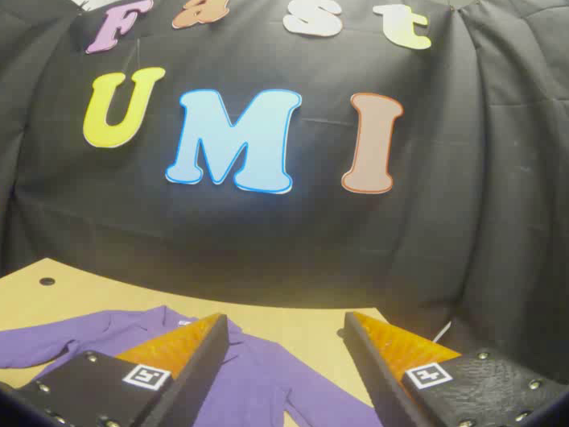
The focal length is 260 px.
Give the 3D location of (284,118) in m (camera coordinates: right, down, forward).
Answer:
(-0.001, -0.282, 0.632)

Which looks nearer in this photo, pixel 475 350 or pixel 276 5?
pixel 475 350

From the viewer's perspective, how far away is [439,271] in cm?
65.7

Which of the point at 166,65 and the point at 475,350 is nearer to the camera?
the point at 475,350

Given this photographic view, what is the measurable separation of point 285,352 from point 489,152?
80.2 centimetres

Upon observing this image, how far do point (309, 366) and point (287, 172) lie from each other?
519 mm

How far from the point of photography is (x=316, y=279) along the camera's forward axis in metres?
0.705

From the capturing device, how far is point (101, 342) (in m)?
0.347

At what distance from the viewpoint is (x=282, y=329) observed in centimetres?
57.8

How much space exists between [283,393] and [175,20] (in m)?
1.212

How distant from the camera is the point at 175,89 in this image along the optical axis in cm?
63.2

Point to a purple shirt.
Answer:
[249,400]

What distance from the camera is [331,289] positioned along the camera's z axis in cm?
71.3

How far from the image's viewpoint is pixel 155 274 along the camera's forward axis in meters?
0.683

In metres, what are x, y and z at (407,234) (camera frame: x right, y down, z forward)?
(0.353, 0.074, 0.681)

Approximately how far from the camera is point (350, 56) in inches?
24.00

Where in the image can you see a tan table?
(39, 296)

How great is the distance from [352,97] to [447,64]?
1.283 feet
